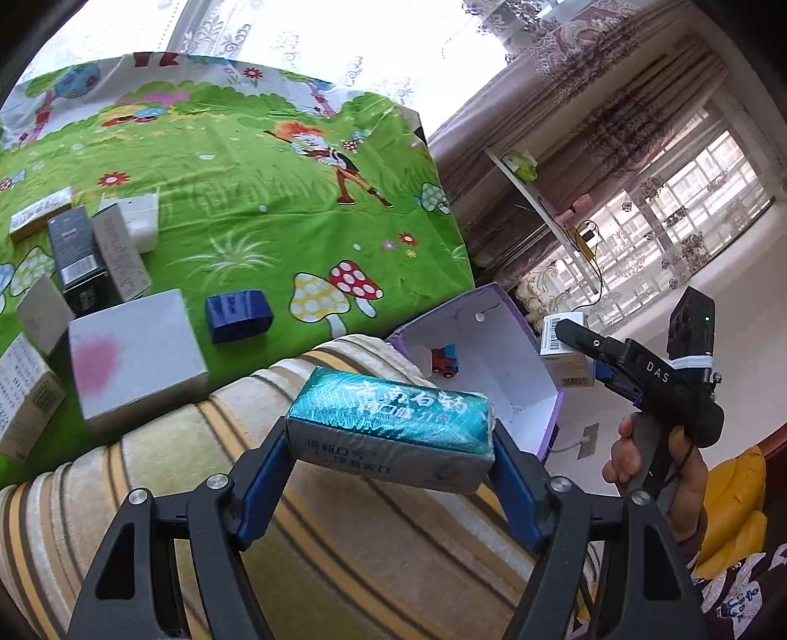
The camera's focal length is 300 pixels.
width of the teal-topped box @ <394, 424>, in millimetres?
About 34 mm across.

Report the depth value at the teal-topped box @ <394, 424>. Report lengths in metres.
Estimated at 0.090 m.

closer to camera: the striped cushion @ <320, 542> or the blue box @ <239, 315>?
the striped cushion

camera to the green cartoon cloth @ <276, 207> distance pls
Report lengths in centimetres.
30.0 cm.

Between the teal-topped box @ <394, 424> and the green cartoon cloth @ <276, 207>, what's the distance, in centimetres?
approx 30.1 cm

